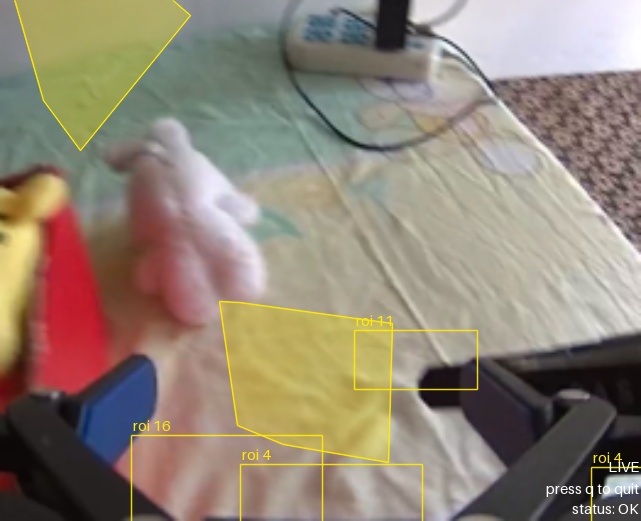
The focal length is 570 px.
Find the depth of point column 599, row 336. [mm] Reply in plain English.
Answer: 365 millimeters or so.
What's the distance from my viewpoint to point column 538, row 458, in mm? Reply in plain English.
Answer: I'd estimate 77 millimeters.
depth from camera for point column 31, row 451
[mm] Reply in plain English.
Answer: I'd say 76 millimeters.
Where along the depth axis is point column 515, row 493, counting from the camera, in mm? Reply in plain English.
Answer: Approximately 69 millimeters.
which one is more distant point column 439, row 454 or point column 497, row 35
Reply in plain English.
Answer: point column 497, row 35
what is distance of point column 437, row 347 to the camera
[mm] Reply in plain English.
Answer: Approximately 360 millimeters.
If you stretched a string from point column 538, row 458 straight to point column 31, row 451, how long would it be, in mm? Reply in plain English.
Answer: Looks like 77 millimeters.
